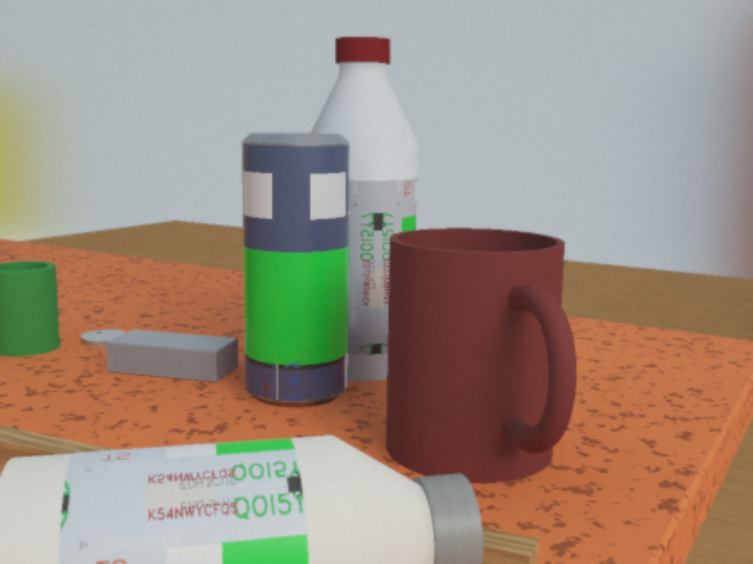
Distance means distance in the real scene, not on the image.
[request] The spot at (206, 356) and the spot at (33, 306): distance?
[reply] ~12.2 cm
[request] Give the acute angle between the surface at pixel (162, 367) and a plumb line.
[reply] ~0°
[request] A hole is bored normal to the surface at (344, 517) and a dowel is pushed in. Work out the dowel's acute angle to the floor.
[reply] ~39°
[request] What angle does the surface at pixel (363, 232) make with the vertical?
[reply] ~0°
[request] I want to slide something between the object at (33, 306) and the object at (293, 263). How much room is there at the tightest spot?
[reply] ~14.4 cm
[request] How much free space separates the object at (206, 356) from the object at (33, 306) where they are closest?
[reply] ~5.5 cm
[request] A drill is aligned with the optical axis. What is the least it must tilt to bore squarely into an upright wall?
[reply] ~11°
